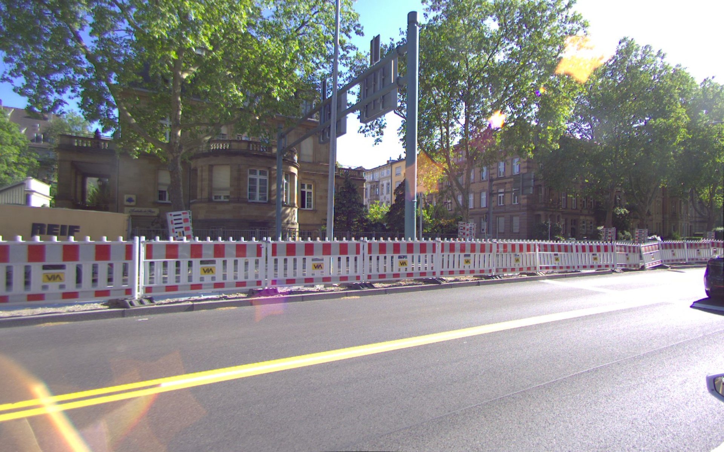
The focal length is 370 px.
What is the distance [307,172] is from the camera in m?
32.5

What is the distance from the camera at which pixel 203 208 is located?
25.3 metres

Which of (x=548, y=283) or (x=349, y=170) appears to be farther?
(x=349, y=170)

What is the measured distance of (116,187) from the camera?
2529cm

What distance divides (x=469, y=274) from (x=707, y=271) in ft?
18.1

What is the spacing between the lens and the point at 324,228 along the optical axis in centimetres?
3090

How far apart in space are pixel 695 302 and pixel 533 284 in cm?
324

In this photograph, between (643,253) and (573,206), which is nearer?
(643,253)

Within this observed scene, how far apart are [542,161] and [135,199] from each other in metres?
39.1

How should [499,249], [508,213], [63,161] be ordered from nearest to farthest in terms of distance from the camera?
[499,249] < [63,161] < [508,213]

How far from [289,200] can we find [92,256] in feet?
74.9

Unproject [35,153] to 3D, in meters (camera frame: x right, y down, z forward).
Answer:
(-57.75, -12.74, 65.09)

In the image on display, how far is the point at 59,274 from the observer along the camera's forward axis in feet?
41.4

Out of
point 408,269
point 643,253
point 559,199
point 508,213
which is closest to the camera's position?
point 408,269

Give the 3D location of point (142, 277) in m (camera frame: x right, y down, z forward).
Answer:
(-8.07, 1.72, 13.48)

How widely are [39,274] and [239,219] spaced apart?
12.9m

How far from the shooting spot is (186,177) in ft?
90.2

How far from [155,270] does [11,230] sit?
5379 mm

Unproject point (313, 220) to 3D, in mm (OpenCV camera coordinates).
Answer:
(-4559, -679, 32736)

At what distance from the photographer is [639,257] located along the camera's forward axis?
1517cm

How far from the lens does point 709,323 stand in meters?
6.20

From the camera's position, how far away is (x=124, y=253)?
240 inches
